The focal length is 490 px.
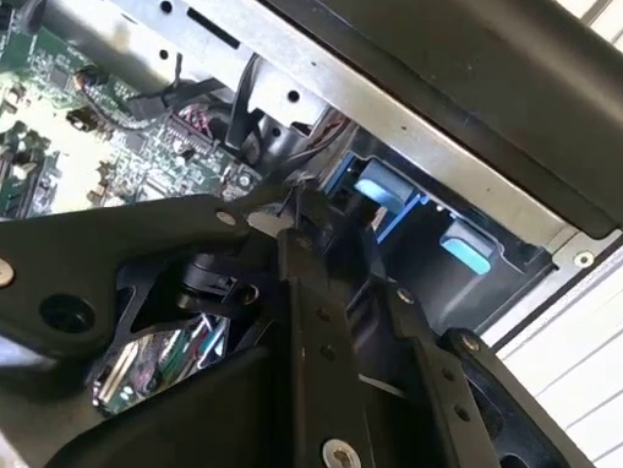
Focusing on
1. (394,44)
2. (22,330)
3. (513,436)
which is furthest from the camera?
(394,44)

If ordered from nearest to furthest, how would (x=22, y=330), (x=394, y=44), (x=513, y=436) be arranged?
(x=22, y=330) → (x=513, y=436) → (x=394, y=44)

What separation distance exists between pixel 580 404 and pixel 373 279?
0.31 metres

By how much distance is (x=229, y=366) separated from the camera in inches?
3.09

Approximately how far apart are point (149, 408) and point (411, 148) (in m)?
0.09

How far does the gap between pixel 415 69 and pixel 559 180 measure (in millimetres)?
46

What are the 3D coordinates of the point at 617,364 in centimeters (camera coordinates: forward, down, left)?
(33.2, 9.1, -21.3)

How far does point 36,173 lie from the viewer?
325 millimetres

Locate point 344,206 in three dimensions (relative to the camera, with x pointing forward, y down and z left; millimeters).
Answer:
(151, -9, -10)

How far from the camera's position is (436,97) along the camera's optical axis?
4.73 inches

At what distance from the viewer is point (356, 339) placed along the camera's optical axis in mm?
118

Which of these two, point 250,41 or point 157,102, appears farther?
point 157,102

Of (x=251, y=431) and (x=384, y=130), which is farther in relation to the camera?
(x=384, y=130)

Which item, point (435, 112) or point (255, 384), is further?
point (435, 112)

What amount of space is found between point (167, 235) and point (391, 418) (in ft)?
0.17

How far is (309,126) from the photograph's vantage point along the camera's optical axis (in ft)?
0.67

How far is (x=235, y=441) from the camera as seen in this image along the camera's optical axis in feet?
0.22

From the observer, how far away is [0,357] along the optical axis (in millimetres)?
62

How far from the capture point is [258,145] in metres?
0.29

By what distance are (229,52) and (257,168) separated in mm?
114

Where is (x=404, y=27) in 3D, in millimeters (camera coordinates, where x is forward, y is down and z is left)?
(115, -49, -22)

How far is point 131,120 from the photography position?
30.0 centimetres

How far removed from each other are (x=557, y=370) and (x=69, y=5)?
15.83 inches
